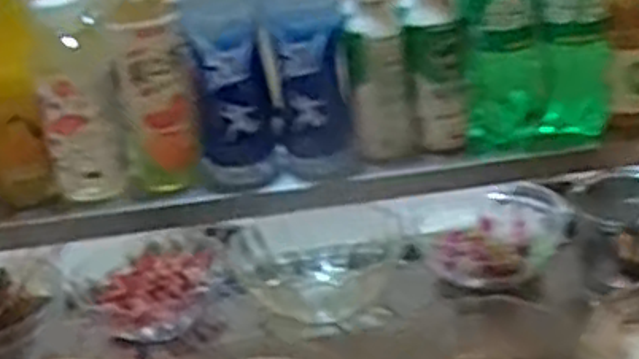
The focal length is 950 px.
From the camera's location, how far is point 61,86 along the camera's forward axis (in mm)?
912

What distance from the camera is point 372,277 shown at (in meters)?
1.160

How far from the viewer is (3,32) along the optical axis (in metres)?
0.978

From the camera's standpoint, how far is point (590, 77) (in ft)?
2.985

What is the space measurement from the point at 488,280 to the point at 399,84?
0.374 m

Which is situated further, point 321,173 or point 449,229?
point 449,229

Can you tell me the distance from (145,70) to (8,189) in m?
0.207

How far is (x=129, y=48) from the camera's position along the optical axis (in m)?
0.902

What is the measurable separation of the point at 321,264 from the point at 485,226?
23.2 cm

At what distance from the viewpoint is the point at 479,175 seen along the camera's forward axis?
0.929m

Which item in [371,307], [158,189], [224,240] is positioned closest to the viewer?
[158,189]

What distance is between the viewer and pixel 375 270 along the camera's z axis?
3.807 ft

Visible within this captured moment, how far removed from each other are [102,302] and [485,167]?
602 mm

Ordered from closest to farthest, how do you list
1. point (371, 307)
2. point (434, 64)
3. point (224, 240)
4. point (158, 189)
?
point (434, 64) → point (158, 189) → point (371, 307) → point (224, 240)

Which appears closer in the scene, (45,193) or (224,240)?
(45,193)

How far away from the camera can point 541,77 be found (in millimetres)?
912

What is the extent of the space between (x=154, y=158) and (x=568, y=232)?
0.566 m

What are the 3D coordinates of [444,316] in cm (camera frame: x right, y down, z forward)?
(13.8, 15.2, 105.0)

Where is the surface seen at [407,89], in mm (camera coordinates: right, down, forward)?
(85, -86, 910)

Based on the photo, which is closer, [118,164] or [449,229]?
[118,164]

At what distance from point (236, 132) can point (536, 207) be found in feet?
1.605

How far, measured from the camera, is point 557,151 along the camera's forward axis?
933mm

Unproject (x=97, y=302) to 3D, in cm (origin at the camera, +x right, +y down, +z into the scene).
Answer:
(-29.2, 16.3, 128.1)
